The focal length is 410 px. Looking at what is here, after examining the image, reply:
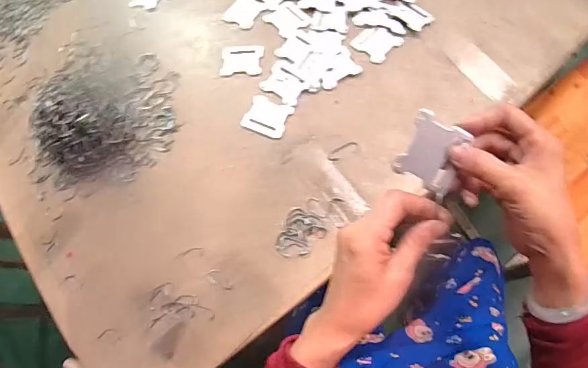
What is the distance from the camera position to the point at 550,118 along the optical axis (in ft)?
2.002

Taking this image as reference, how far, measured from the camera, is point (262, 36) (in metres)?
0.524

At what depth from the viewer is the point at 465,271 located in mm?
651

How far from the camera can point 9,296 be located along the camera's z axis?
1.322 m

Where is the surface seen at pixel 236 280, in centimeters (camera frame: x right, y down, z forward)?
(-6.5, 10.8, 45.5)

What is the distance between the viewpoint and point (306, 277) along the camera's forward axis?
44.3cm

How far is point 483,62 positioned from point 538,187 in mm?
293

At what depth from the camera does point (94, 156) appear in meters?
0.495

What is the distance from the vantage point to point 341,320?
0.289 meters

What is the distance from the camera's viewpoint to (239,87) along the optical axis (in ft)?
1.677

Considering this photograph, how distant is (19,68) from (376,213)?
0.662m

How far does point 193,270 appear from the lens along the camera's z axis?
466mm

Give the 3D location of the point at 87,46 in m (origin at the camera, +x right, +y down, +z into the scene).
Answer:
(-0.323, -0.228, 0.573)

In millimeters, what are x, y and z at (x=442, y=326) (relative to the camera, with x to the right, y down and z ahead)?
(222, 205, 556)
